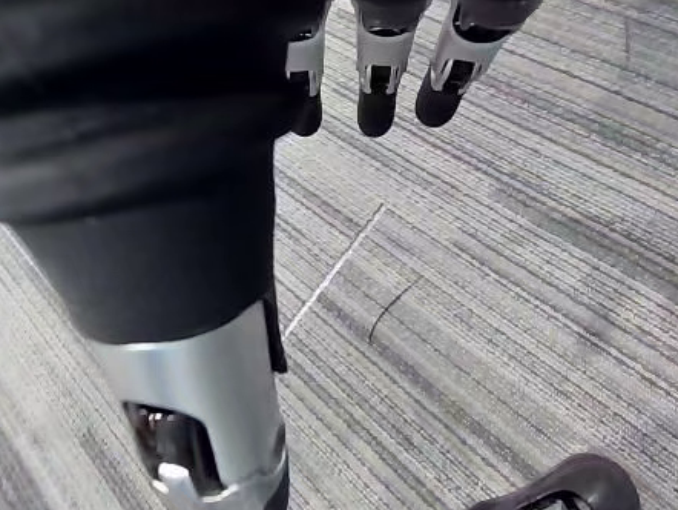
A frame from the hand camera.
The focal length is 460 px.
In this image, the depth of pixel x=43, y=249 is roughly 2.1in.
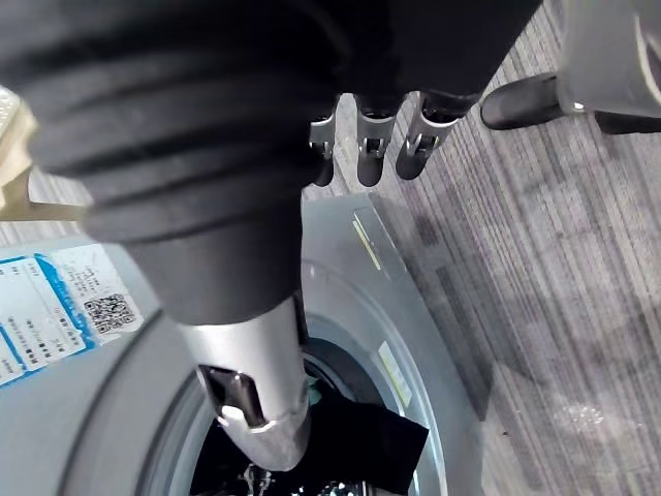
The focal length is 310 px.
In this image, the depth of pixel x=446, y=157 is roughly 22.0in.
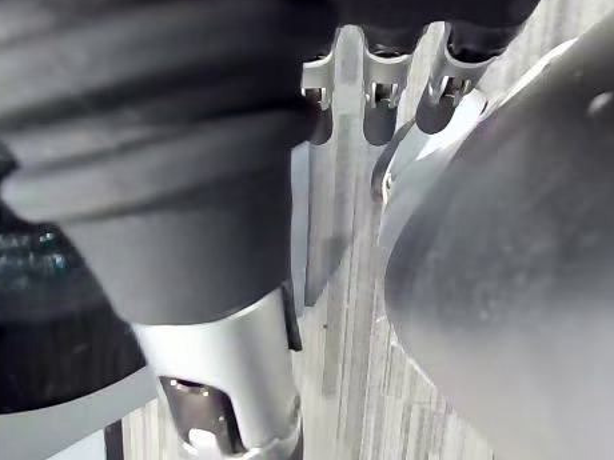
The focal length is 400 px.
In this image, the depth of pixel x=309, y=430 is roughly 30.9in.
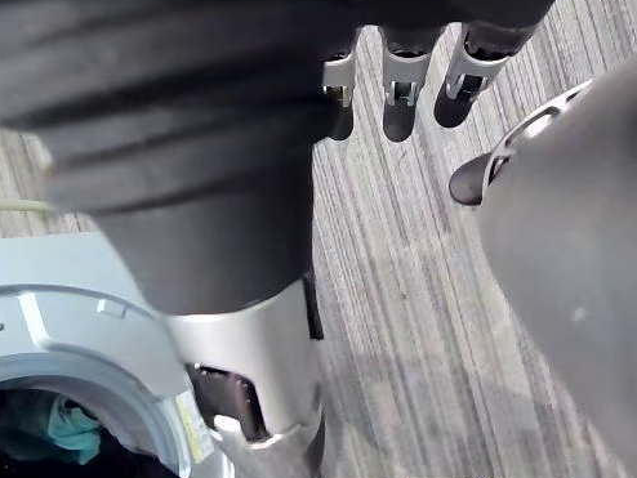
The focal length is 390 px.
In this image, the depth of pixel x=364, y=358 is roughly 26.6in.
